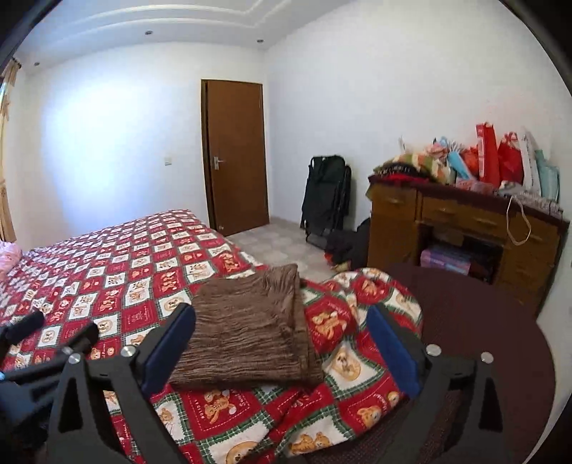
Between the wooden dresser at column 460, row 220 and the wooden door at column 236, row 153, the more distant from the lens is the wooden door.
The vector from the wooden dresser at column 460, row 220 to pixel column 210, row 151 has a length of 92 inches.
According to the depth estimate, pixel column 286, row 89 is 79 inches from the camera.
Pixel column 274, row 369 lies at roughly 8 inches from the camera.
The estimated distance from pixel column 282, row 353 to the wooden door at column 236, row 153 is 100 inches.
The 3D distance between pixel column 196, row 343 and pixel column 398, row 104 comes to 68 inches.
